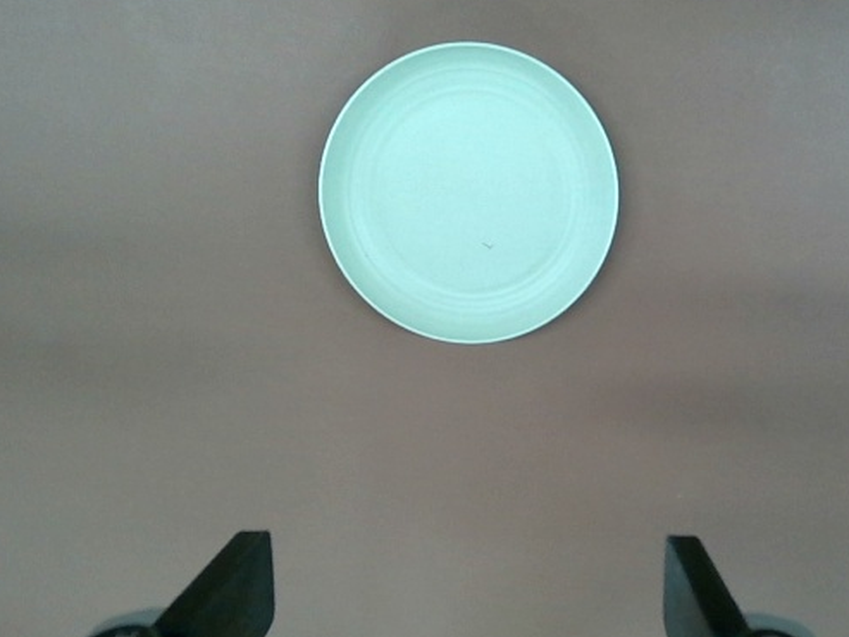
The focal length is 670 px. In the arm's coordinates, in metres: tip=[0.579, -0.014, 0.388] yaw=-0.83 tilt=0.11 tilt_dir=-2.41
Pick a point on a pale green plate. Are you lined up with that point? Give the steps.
Pale green plate: pixel (470, 176)
Spot straight below the gripper: (501, 273)
Error right in the image: about -0.023 m
Error up in the image: about 0.077 m
Image right, in the arm's axes = (cos(yaw), sin(yaw)) = (cos(-0.83), sin(-0.83)) = (0.675, -0.738)
Image up, in the arm's axes = (-sin(yaw), cos(yaw)) = (0.738, 0.675)
Move = error right * image right + error up * image up = -0.023 * (0.675, -0.738) + 0.077 * (0.738, 0.675) = (0.041, 0.069) m
New position = tip + move = (0.579, -0.014) + (0.041, 0.069) = (0.620, 0.055) m
Distance to move = sqrt(0.041^2 + 0.069^2) = 0.080 m
Lined up (within 0.02 m)? 0.080 >= 0.02, so no
